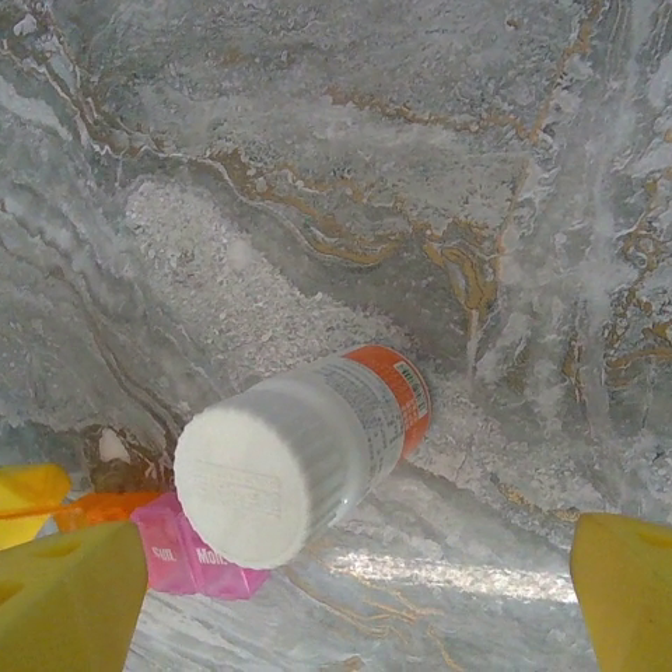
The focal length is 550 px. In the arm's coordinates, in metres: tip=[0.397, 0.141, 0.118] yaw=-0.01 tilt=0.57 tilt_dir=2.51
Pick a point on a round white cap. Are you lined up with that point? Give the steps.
Round white cap: at (258, 461)
Where the gripper would land: (495, 408)
Error right in the picture ~ -0.034 m
Error up in the picture ~ 0.004 m
Picture right, in the arm's axes = (cos(yaw), sin(yaw)) = (cos(-0.01), sin(-0.01)) = (1.000, -0.010)
Picture up, in the arm's axes = (-sin(yaw), cos(yaw)) = (0.010, 1.000)
Move = error right * picture right + error up * picture up = -0.034 * (1.000, -0.010) + 0.004 * (0.010, 1.000) = (-0.034, 0.004) m
Goal = tip + move = (0.397, 0.141) + (-0.034, 0.004) = (0.363, 0.145) m
Distance to move = sqrt((-0.034)**2 + 0.004**2) = 0.034 m
Lined up (within 0.02 m)? 0.034 >= 0.02, so no
